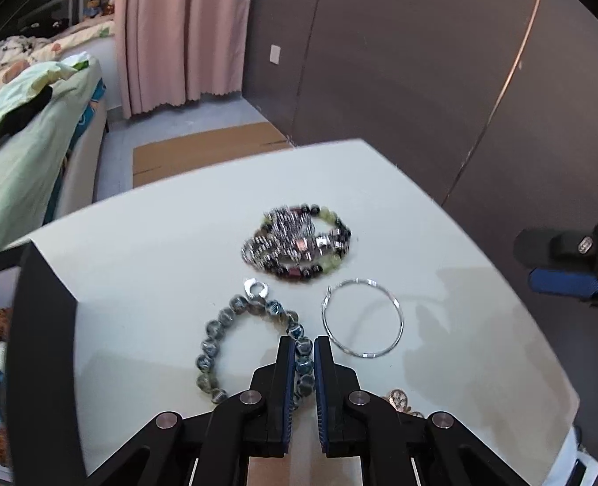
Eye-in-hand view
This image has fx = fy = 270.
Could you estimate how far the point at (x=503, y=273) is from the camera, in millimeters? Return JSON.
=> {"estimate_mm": 468}
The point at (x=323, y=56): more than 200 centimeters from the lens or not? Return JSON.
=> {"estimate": false}
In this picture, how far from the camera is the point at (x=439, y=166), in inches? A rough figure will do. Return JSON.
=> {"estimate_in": 22}
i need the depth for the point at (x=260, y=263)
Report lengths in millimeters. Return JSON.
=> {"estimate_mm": 165}
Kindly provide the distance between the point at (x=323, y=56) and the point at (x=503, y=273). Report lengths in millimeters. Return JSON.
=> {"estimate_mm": 864}
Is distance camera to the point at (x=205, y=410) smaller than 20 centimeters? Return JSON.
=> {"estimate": true}
